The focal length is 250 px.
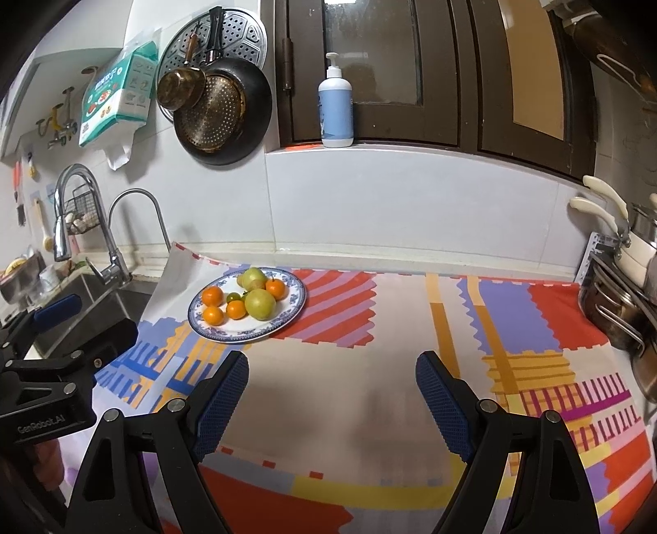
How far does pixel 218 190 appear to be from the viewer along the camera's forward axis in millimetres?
475

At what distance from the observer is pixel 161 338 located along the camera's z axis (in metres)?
0.36

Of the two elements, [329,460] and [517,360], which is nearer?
[329,460]

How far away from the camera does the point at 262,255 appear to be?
20.73 inches

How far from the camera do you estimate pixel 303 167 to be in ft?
1.39

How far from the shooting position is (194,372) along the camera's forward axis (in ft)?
1.00

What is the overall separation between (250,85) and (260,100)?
3.5cm

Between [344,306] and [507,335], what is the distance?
286mm

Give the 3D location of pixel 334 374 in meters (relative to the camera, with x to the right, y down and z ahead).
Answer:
(0.003, 0.116, 0.309)

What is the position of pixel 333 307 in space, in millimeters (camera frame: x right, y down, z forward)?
(1, 41, 427)

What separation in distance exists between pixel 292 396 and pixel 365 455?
113 mm

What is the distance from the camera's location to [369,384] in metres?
0.29

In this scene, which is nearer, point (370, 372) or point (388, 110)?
point (370, 372)

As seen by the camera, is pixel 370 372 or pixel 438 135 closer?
pixel 370 372

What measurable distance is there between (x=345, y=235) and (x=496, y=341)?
1.094 ft

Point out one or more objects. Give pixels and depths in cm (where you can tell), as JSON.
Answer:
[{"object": "rack", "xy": [594, 248]}, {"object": "blue-rimmed white plate", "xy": [283, 321], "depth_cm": 37.8}]

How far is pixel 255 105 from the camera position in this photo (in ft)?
1.12

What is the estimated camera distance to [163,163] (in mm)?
451
